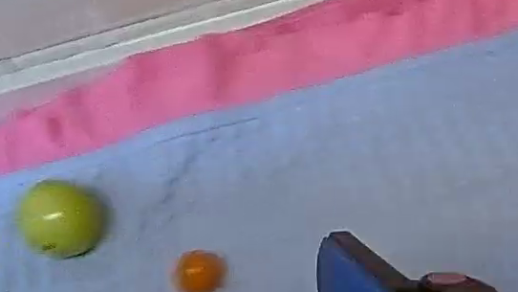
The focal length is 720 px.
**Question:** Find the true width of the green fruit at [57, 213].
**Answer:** My estimate is 5.0 cm.

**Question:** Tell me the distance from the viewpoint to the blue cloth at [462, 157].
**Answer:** Close to 37.2 cm.

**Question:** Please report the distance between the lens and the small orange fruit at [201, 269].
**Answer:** It's roughly 35.9 cm from the lens.

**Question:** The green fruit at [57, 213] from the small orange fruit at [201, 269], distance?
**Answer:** Around 8.8 cm.

